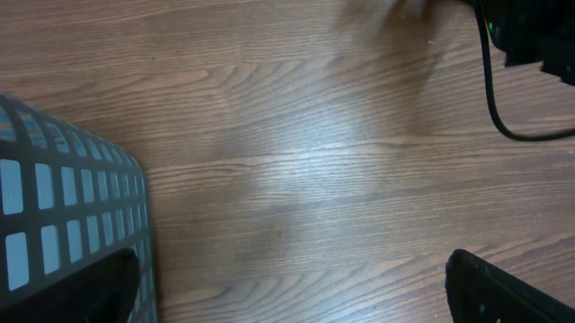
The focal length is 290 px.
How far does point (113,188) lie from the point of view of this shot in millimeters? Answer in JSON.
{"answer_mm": 262}
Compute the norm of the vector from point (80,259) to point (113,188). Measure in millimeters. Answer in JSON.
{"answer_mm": 82}
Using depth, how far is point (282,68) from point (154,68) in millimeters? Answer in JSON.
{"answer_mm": 171}
